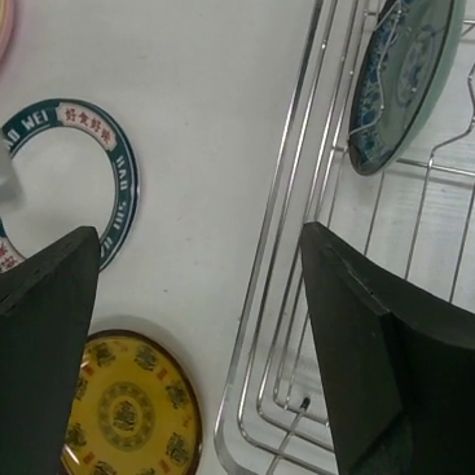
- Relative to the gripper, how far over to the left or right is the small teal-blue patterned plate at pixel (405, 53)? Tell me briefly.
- Approximately 12.3 centimetres to the right.
